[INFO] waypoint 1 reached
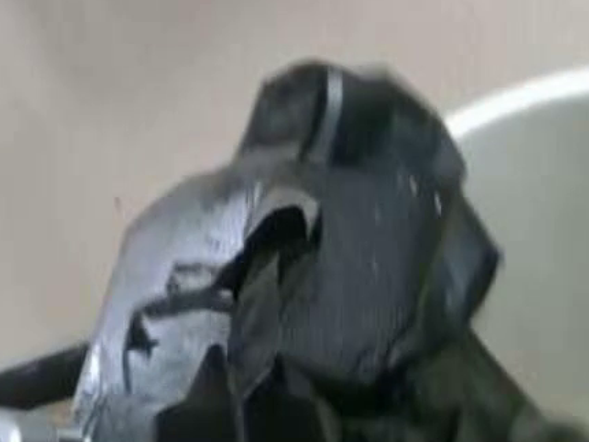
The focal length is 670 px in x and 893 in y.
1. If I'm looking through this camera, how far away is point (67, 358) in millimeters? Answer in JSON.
{"result_mm": 703}
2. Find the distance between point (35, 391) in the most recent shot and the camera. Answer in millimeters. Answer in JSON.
{"result_mm": 722}
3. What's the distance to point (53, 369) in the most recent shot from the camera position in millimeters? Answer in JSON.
{"result_mm": 711}
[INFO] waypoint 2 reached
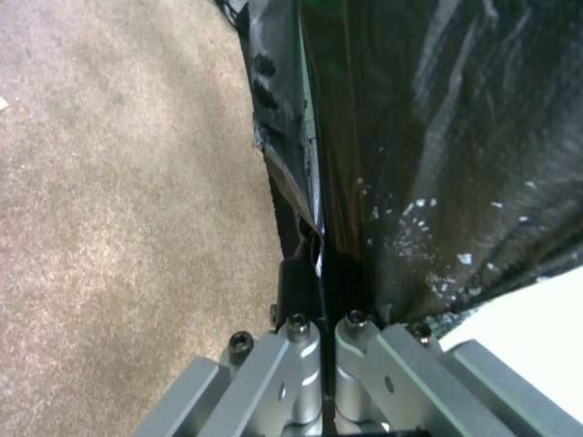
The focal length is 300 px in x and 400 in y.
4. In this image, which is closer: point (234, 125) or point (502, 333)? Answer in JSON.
{"result": "point (502, 333)"}
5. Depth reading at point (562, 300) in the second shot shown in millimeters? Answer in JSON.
{"result_mm": 345}
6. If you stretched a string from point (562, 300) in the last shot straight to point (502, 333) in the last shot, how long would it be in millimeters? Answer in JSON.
{"result_mm": 70}
